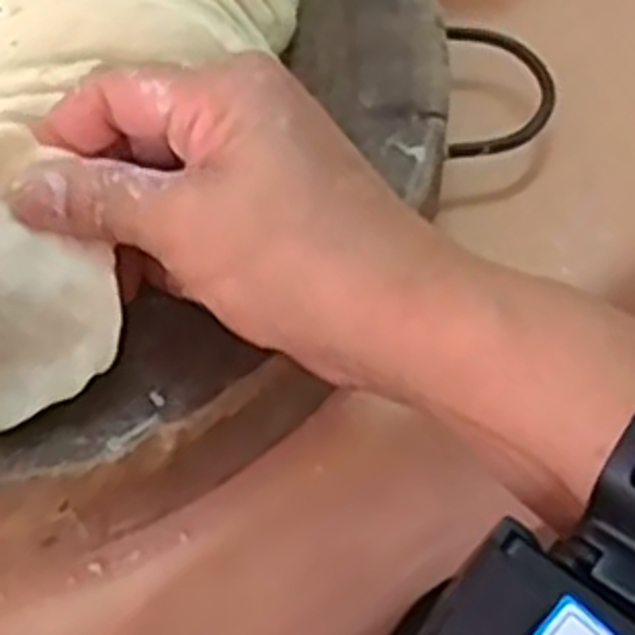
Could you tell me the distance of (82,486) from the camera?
31.6 cm

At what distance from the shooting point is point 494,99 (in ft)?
1.465

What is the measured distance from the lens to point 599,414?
277 mm

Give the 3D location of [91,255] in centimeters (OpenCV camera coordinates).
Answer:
(-6.0, -1.6, 31.6)

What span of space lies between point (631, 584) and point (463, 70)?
0.757 feet

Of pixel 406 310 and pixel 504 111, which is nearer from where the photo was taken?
pixel 406 310

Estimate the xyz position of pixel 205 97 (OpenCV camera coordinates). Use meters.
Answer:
(-0.028, -0.055, 0.300)

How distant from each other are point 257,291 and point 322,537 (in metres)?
0.120

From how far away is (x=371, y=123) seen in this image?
388 millimetres

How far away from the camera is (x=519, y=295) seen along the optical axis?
0.943ft

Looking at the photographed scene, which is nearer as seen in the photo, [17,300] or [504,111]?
[17,300]

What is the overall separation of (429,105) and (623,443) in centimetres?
15.9

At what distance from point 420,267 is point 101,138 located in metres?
0.093

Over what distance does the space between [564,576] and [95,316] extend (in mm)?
136

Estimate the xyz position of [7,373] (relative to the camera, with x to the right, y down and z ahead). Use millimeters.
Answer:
(-81, 15, 312)

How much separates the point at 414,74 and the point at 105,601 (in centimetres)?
19.7

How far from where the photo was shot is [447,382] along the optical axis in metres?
0.291

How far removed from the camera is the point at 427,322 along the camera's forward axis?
0.289 metres

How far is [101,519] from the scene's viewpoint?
32.7 cm

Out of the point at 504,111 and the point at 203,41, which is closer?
the point at 203,41

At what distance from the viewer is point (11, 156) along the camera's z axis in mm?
309

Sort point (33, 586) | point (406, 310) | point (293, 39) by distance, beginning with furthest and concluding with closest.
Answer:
1. point (293, 39)
2. point (33, 586)
3. point (406, 310)

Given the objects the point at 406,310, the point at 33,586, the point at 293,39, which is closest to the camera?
the point at 406,310
